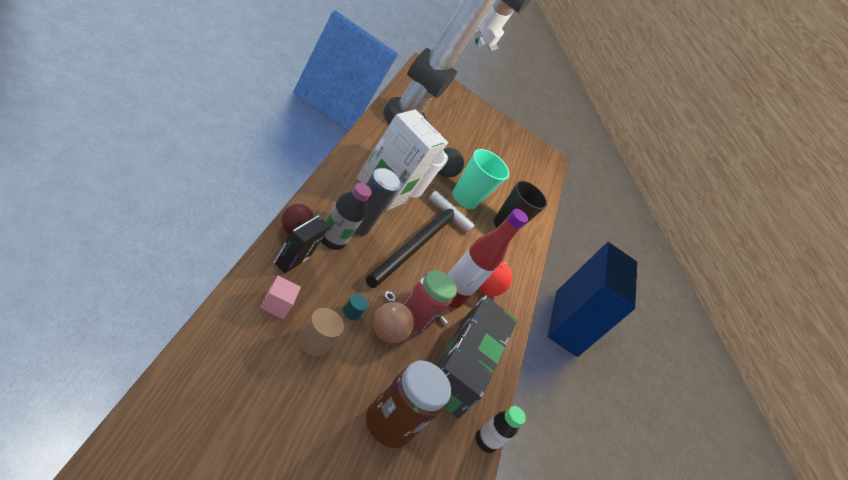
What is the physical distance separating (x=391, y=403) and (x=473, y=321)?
0.865 ft

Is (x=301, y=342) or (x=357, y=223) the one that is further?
(x=357, y=223)

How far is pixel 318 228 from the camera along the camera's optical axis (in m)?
1.106

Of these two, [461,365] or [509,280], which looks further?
[509,280]

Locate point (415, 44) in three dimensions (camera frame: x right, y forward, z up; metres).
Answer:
(-0.047, 3.752, 1.070)

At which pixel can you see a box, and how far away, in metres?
(301, 244), 1.075 metres

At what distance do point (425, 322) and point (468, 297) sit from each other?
0.132 m

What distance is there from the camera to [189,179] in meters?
2.258

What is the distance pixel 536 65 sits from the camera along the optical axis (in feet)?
14.576

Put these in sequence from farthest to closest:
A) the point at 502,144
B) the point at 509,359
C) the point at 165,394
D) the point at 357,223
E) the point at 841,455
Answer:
the point at 841,455 → the point at 502,144 → the point at 509,359 → the point at 357,223 → the point at 165,394

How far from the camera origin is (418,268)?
129.8 centimetres

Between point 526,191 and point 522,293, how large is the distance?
24.3cm

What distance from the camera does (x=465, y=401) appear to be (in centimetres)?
108.0

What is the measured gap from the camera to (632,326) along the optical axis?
3.023 meters

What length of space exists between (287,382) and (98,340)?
98.2 cm

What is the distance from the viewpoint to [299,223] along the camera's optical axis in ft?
3.771

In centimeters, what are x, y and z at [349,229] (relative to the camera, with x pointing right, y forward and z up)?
(-12.9, 118.3, 1.8)

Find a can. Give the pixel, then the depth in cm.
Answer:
(378,197), 120.1 cm

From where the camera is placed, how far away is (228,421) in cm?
90.5
